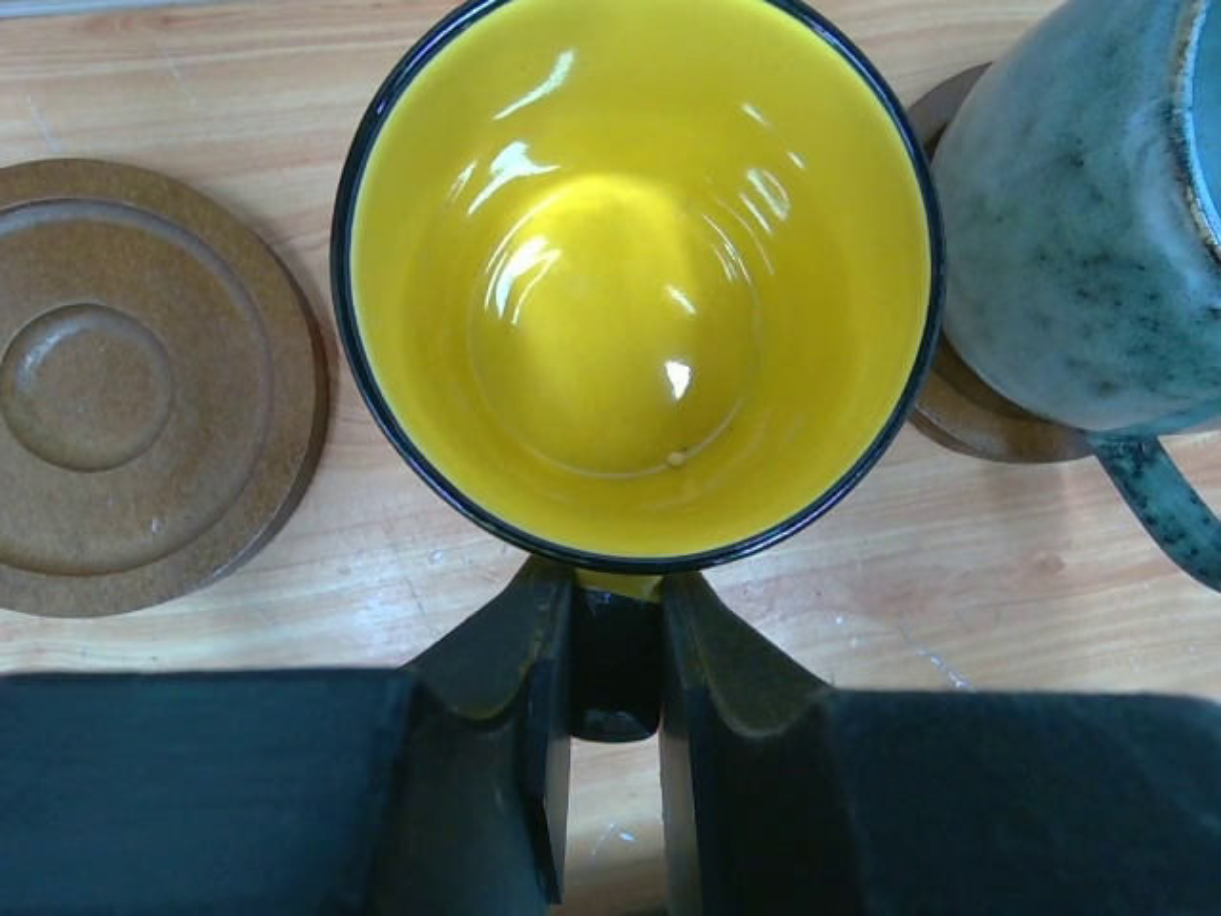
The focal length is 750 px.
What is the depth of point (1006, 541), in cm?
21.0
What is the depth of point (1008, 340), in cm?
15.4
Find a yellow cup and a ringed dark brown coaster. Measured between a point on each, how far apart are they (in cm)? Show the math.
Yellow cup: at (638, 237), depth ≈ 13.6 cm
Ringed dark brown coaster: at (163, 361), depth ≈ 18.2 cm
Gap in the image plane ≈ 11.7 cm
Depth gap = 18.2 - 13.6 = 4.6 cm
Straight-line distance = sqrt(gap in the image plane^2 + depth gap^2) = sqrt(11.7^2 + 4.6^2) = 12.6 cm
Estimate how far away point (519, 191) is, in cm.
12.9
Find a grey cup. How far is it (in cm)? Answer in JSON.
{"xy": [1078, 161], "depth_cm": 12.5}
